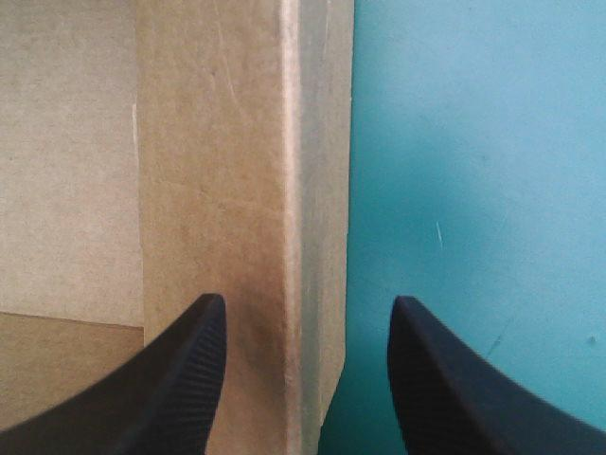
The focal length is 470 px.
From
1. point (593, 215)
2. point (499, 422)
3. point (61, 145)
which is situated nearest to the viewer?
point (499, 422)

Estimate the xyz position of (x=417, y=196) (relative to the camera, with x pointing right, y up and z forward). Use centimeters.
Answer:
(5.1, 0.4, 20.7)

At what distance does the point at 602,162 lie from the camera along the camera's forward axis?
18.9cm

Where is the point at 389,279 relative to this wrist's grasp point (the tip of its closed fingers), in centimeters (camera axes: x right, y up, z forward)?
(3.9, -0.2, 9.3)

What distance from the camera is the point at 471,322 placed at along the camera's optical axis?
0.687ft

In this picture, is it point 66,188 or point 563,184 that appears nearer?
point 563,184

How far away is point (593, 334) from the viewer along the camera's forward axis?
198mm

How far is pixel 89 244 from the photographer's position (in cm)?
24.4

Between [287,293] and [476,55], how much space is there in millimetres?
137

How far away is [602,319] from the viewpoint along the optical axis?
19.6 cm

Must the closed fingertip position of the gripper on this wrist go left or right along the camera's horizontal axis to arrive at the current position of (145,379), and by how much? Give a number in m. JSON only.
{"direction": "left", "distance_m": 0.028}

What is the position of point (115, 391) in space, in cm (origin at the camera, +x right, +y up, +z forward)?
(-3.0, -3.0, 7.5)

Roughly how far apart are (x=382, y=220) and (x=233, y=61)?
116mm

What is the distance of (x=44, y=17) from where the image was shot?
233mm

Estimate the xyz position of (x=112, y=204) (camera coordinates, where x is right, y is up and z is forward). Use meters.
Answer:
(-0.096, 0.001, 0.238)

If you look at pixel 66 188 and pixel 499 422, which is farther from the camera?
pixel 66 188

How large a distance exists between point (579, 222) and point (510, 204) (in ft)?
0.09

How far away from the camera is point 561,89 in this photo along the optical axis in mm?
189

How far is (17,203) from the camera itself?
0.826ft

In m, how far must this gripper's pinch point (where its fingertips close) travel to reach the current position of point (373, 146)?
0.11

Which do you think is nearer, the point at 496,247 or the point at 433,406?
the point at 433,406

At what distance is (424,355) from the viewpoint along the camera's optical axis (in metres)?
0.09

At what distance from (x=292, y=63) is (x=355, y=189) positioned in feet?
0.37

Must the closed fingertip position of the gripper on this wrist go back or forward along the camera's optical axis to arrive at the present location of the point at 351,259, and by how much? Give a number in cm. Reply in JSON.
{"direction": "forward", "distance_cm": 9.6}

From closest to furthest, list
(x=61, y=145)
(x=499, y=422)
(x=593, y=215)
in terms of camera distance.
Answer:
(x=499, y=422), (x=593, y=215), (x=61, y=145)
